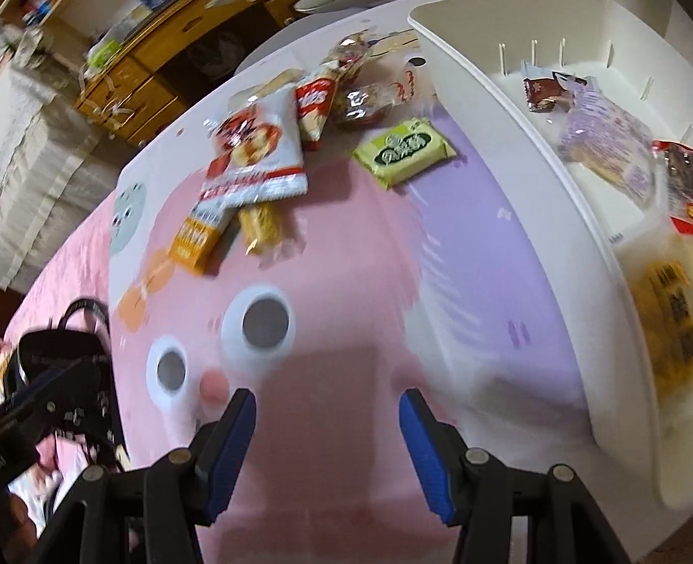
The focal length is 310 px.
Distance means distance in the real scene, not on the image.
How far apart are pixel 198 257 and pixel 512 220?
23.9 cm

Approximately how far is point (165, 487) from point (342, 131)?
0.889 ft

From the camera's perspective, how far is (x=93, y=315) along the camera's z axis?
0.544 m

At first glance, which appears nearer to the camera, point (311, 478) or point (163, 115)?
point (311, 478)

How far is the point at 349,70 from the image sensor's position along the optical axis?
0.716 feet

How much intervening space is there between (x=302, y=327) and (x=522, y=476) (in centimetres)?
16.9

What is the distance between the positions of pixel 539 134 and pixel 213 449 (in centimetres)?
16.4

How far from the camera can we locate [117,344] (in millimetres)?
286

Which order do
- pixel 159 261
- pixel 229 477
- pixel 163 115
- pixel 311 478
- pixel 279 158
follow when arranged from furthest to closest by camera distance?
1. pixel 163 115
2. pixel 159 261
3. pixel 279 158
4. pixel 311 478
5. pixel 229 477

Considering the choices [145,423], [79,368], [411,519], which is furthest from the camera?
[79,368]

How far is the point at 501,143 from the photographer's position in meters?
0.146

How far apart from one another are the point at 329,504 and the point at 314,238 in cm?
18.9

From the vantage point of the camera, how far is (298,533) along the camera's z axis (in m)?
0.168

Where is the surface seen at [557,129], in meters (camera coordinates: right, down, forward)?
(0.168, -0.126, 0.185)

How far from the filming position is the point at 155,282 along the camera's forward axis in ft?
0.929

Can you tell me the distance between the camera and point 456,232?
0.194m

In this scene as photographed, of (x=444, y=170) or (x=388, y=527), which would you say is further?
(x=444, y=170)

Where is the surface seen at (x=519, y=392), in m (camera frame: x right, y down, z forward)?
(0.103, 0.062, 0.155)

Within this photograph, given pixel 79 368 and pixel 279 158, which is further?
pixel 79 368

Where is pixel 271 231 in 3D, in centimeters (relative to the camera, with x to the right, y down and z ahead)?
(-5.5, -3.8, 22.4)

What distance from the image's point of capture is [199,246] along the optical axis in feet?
0.791

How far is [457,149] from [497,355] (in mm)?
149

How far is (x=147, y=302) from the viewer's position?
28.0 cm
